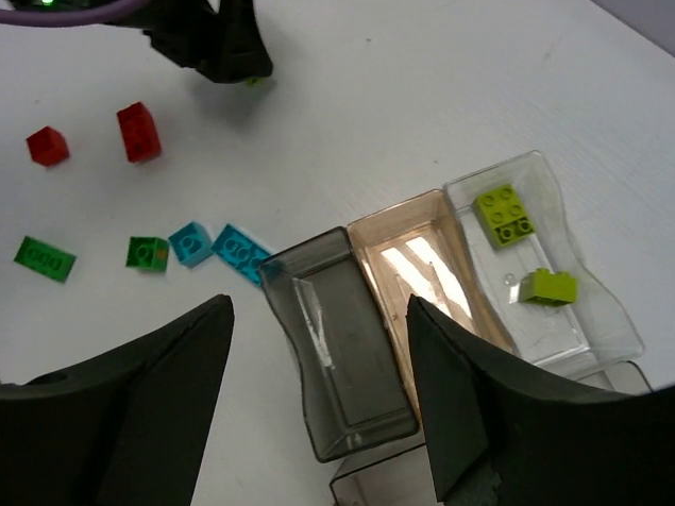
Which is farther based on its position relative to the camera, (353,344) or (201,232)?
(201,232)

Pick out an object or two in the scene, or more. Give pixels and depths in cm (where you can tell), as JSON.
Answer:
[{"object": "narrow lime brick", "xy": [549, 286], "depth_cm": 31.6}, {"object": "amber box", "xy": [417, 237], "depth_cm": 38.0}, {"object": "grey box", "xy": [348, 360], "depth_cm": 36.9}, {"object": "square lime brick", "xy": [504, 216], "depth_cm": 34.6}, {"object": "clear box", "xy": [566, 237]}]

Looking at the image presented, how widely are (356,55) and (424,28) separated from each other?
7.3 centimetres

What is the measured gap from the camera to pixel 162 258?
0.42 metres

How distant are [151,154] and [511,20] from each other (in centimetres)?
39.2

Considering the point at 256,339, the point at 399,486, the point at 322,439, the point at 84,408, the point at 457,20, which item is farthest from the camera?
the point at 457,20

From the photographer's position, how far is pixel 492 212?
13.69 inches

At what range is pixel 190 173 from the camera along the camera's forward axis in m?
0.44

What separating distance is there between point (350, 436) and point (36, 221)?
422mm

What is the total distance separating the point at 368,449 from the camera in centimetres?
29.2

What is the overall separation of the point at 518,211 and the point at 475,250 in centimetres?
4.9

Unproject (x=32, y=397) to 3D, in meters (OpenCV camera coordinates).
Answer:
(-0.043, 0.020, 0.057)

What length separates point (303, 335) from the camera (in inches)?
14.61

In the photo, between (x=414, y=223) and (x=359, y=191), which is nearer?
(x=414, y=223)

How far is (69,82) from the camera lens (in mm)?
505

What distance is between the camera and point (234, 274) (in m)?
0.41

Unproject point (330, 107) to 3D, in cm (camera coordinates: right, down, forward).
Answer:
(-0.8, -14.8, 42.6)

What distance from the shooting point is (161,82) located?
18.76 inches
